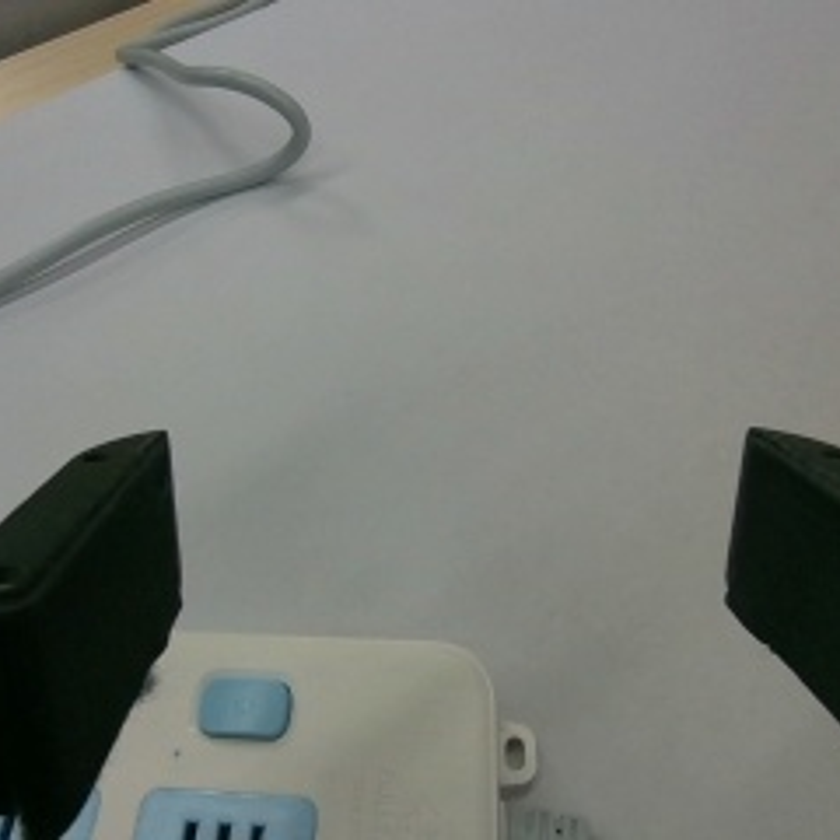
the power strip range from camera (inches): 5.9
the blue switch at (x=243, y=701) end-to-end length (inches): 0.7
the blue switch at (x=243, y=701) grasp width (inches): 0.4
